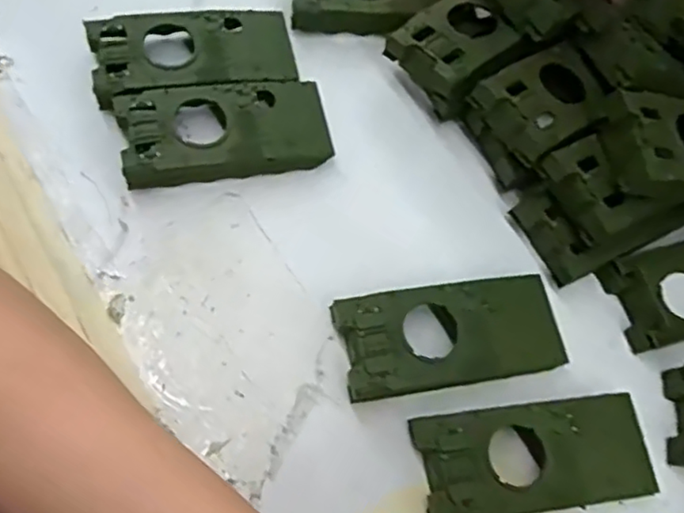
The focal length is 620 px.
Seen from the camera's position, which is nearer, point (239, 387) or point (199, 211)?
point (239, 387)

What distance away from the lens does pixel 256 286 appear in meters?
0.298

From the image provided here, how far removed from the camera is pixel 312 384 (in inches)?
11.24

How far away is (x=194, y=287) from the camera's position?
11.46 inches

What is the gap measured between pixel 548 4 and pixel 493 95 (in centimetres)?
5.2

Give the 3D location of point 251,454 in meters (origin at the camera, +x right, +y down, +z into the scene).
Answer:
(-0.041, 0.088, 0.268)

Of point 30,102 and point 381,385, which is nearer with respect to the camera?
point 381,385

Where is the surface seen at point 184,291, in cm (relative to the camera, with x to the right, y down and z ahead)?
(-7.6, 1.7, 28.9)

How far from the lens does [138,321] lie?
0.279m

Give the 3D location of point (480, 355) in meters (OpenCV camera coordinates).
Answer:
(0.060, 0.045, 0.288)

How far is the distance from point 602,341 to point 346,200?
143mm

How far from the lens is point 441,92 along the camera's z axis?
1.058 ft

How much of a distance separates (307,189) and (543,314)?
0.128m

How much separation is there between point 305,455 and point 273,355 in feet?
0.157

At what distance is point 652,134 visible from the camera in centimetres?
29.9

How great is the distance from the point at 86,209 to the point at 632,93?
258mm

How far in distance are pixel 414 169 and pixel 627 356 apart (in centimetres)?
13.9

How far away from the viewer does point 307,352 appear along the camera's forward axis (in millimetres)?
291

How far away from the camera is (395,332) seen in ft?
0.932

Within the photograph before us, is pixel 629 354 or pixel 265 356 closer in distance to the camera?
pixel 265 356

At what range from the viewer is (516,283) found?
31.2 cm
